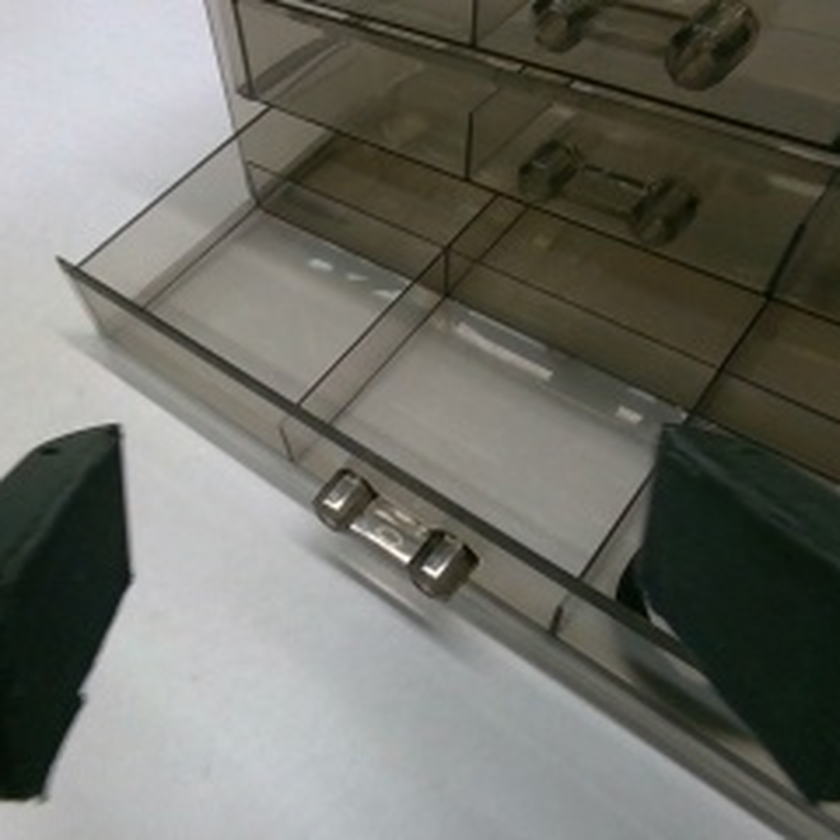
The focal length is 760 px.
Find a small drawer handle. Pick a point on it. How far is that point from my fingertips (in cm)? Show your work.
Where the fingertips would meet: at (377, 463), depth ≈ 11.2 cm
Small drawer handle: at (358, 512), depth ≈ 16.1 cm
Ahead = object depth − fingertip depth = 16.1 − 11.2 = 4.9 cm
Right of the fingertips ≈ 0.0 cm
Down from the fingertips ≈ 1.3 cm
Distance = √(ahead² + right² + down²) = √(4.9² + 0.0² + 1.3²) = 5.1 cm
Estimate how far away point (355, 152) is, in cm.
20.3
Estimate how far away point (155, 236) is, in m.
0.225
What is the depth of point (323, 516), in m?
0.161
